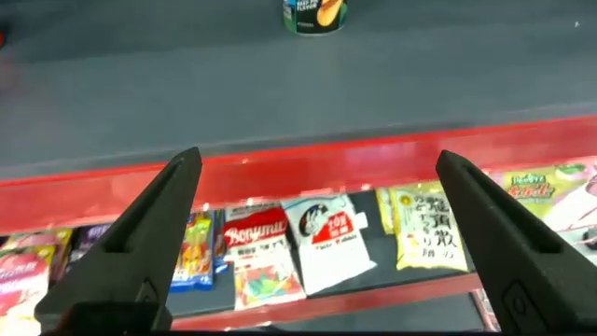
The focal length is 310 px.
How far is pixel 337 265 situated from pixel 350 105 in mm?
395

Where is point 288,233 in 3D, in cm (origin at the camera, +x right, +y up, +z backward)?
(-1.4, -11.6, -59.8)

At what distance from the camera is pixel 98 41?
0.319 m

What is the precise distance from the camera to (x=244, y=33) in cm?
31.6

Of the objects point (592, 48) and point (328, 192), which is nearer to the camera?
point (328, 192)

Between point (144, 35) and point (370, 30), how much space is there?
0.238m

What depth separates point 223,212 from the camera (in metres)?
0.641

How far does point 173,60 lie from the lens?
0.290 metres

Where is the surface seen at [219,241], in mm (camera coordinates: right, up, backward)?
(-149, -130, -595)

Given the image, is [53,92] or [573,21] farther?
[573,21]

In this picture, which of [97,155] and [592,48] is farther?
[592,48]

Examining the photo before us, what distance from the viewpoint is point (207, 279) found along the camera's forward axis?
0.544 m

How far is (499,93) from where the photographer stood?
0.784ft

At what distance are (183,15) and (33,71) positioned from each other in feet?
0.519

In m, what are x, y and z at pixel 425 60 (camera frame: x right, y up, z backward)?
(0.117, 0.103, -0.272)

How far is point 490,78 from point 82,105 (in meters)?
0.339

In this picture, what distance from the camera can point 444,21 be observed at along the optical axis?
319mm

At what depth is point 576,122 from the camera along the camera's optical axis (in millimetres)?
226

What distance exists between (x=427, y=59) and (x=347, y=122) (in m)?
0.116

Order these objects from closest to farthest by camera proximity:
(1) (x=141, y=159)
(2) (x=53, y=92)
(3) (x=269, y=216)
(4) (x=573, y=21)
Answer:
(1) (x=141, y=159)
(2) (x=53, y=92)
(4) (x=573, y=21)
(3) (x=269, y=216)

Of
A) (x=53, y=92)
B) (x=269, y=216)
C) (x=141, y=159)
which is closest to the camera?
(x=141, y=159)

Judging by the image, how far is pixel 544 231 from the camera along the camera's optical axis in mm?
87

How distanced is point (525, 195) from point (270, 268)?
1.527 ft
